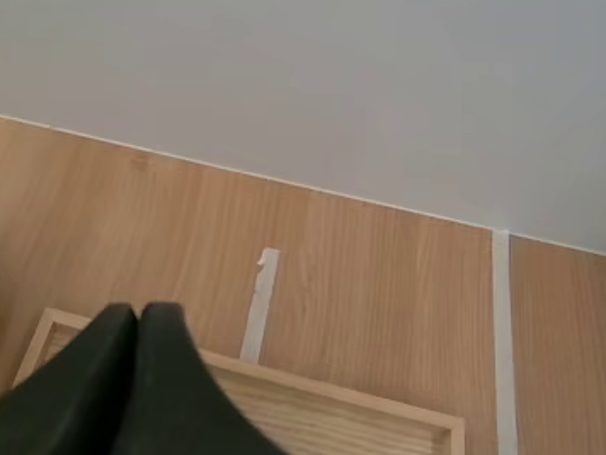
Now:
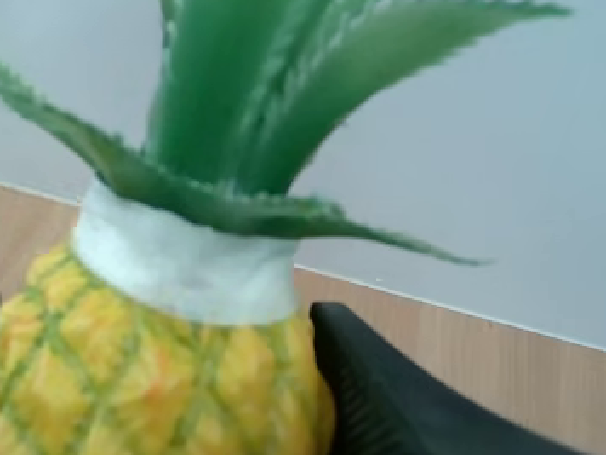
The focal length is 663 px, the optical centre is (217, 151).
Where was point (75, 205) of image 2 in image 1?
[0, 113]
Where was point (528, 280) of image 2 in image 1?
[393, 168]
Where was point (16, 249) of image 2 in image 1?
out of view
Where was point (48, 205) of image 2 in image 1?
out of view
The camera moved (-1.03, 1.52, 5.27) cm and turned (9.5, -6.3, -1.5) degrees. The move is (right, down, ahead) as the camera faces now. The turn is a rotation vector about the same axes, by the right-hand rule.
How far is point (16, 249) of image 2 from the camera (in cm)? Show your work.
Match in image 1: out of view, so can't triangulate
Depth by eye ≈ 45.9 cm
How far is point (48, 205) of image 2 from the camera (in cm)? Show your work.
Match in image 1: out of view, so can't triangulate
Depth by eye ≈ 48.8 cm
